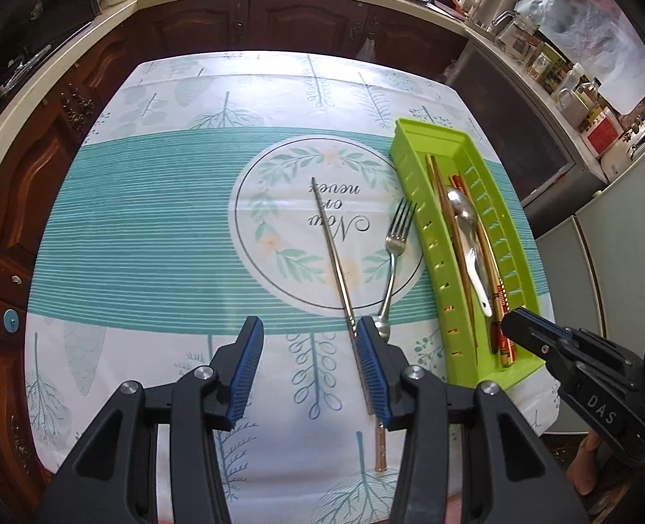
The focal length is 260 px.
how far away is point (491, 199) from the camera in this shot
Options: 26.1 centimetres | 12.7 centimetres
26.1 centimetres
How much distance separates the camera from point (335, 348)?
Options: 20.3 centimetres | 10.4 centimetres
20.3 centimetres
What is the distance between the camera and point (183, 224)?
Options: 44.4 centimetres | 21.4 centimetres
21.4 centimetres
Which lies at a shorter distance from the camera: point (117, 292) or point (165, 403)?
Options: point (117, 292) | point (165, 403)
point (165, 403)
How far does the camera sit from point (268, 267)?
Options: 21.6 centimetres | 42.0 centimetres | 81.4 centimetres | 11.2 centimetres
21.6 centimetres
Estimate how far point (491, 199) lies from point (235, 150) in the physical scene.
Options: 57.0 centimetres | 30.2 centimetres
30.2 centimetres
